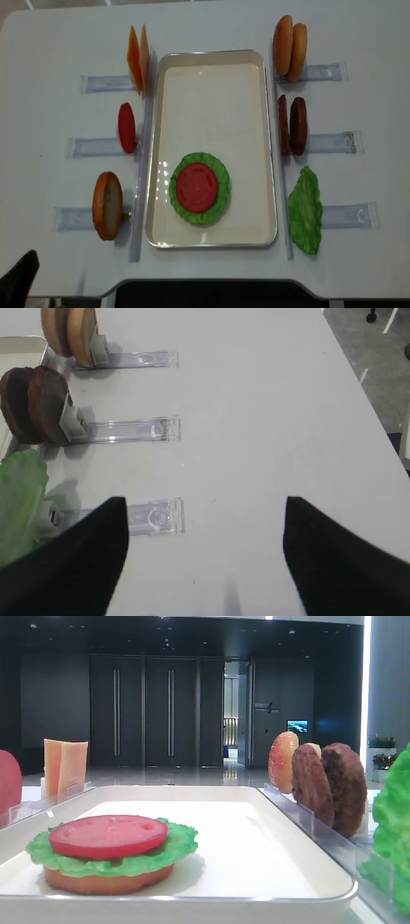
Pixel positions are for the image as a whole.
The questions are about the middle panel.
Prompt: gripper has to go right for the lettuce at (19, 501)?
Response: No.

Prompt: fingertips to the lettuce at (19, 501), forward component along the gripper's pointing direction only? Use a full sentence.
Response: Counting only the direction the gripper points, the lettuce at (19, 501) is ahead of the jaw tips by 0.140 m.

